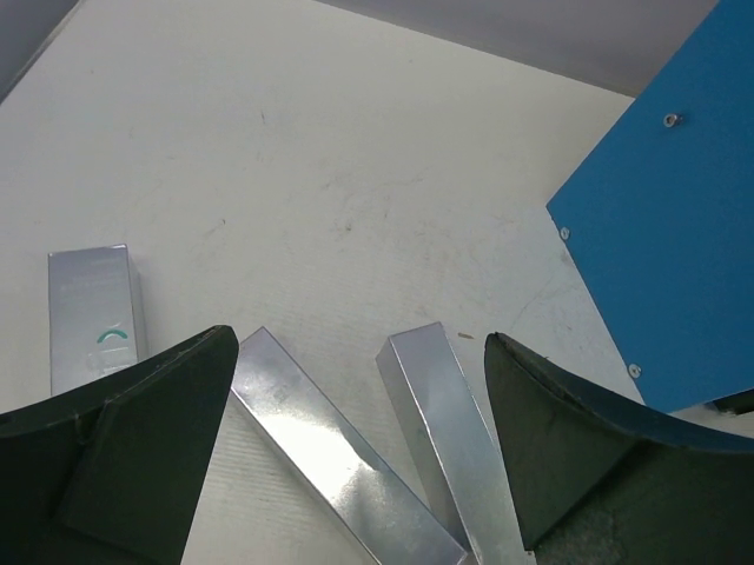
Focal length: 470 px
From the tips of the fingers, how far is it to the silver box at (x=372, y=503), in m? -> 0.133
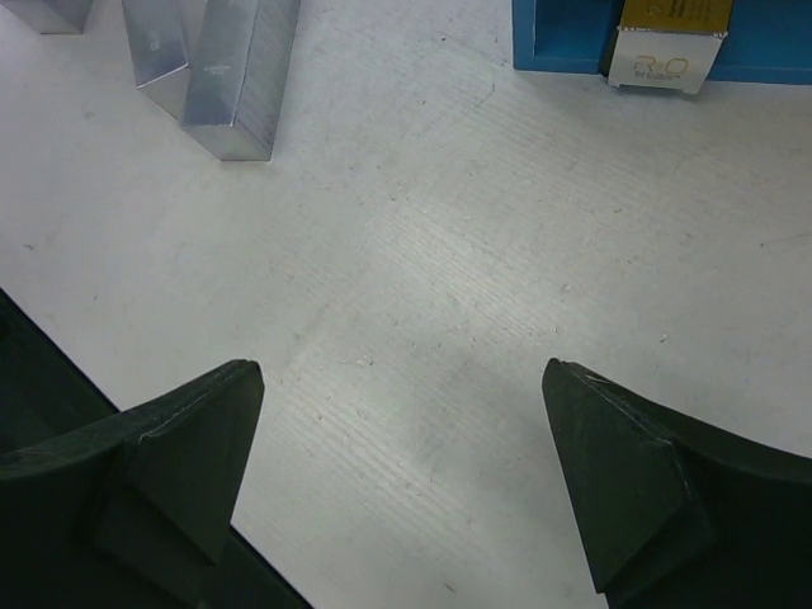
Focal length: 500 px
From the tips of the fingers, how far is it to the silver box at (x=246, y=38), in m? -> 0.246
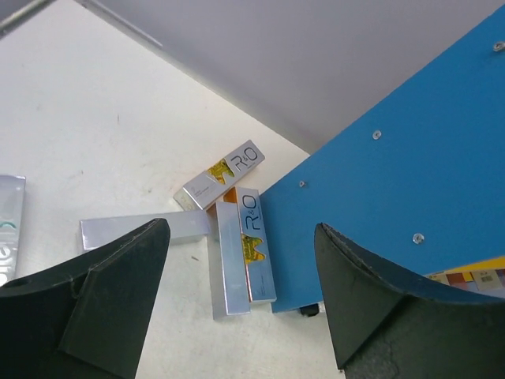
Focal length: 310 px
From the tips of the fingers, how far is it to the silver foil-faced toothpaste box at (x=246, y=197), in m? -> 0.369
